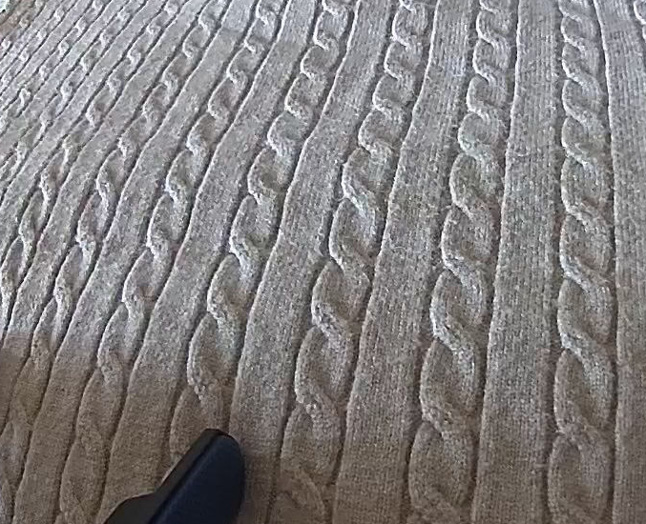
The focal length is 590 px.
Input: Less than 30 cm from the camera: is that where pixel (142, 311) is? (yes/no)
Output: yes
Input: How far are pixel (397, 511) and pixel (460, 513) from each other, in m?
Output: It comes to 0.012 m.
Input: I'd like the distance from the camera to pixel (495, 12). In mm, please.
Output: Approximately 177 mm.
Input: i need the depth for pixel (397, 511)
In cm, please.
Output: 10.2 cm or so.
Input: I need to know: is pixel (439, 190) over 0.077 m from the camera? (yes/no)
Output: yes
